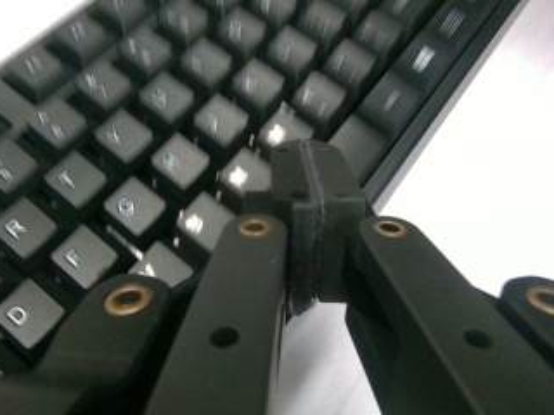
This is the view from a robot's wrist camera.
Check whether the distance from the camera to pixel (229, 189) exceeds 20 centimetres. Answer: Nope
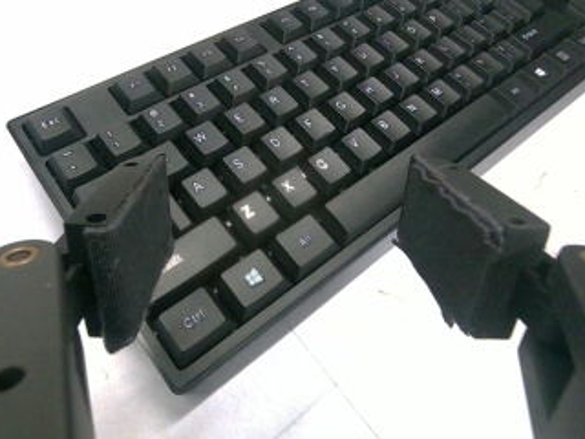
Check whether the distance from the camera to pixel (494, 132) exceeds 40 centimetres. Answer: Nope
